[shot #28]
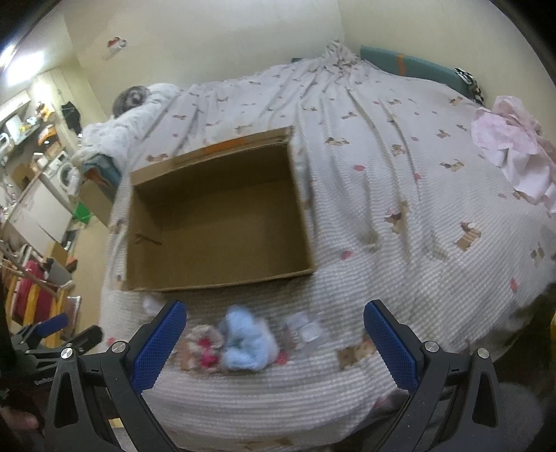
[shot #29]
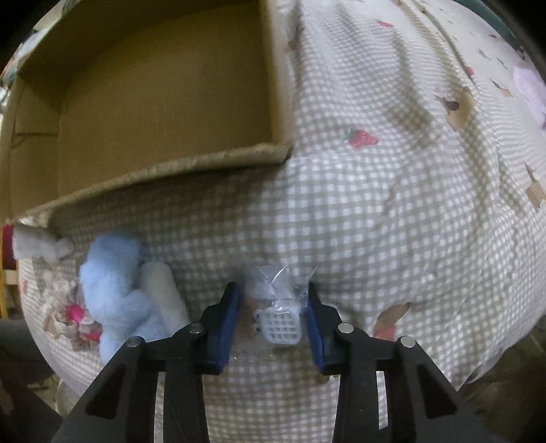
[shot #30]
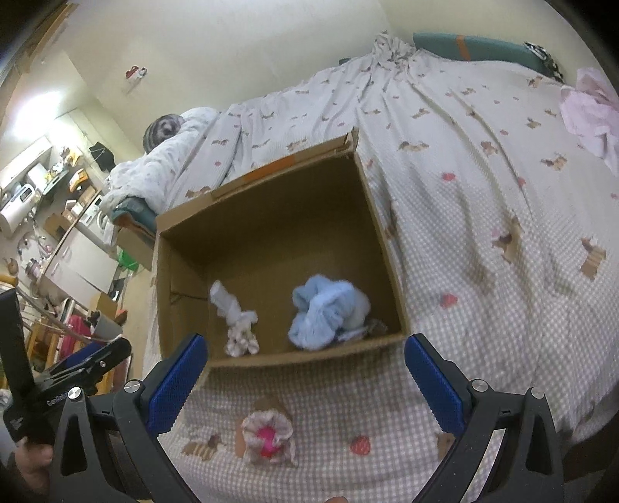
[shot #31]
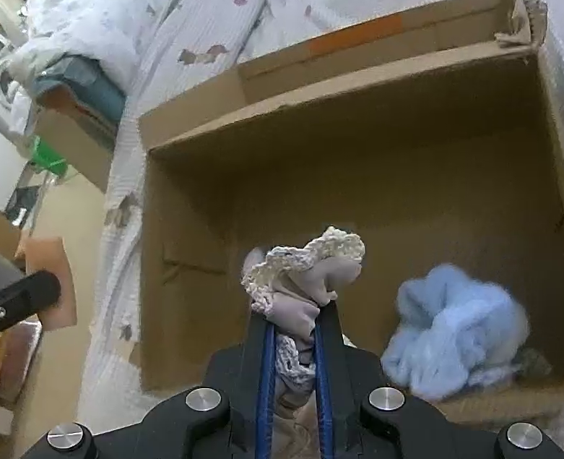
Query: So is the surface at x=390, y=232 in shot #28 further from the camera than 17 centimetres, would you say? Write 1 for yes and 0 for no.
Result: 1
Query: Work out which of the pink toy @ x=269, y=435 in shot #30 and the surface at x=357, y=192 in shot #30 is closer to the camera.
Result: The pink toy @ x=269, y=435 in shot #30.
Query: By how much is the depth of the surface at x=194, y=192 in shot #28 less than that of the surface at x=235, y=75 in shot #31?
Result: 8.6 centimetres.
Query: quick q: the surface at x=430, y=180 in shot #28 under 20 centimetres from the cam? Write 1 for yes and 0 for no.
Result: 0
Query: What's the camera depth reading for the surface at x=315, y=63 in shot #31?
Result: 42.7 centimetres.
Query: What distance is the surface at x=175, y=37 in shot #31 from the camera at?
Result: 69.0 centimetres.
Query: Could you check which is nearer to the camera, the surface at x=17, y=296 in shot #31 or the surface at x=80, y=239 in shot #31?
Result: The surface at x=17, y=296 in shot #31.
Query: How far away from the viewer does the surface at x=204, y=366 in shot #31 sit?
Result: 34.8 centimetres.
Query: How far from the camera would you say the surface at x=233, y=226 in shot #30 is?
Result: 31.9 centimetres.
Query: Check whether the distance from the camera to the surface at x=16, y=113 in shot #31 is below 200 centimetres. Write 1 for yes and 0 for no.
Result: 1
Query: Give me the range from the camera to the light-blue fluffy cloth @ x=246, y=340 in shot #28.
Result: 23.1 centimetres.
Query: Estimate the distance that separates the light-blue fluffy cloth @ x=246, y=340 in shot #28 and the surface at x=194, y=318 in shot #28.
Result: 12.1 centimetres.
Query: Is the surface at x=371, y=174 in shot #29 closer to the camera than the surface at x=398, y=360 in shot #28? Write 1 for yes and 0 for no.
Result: 0
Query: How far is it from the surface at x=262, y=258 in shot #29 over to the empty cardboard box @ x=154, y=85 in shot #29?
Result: 15.8 centimetres.
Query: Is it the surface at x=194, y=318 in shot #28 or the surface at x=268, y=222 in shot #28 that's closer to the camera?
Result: The surface at x=194, y=318 in shot #28.
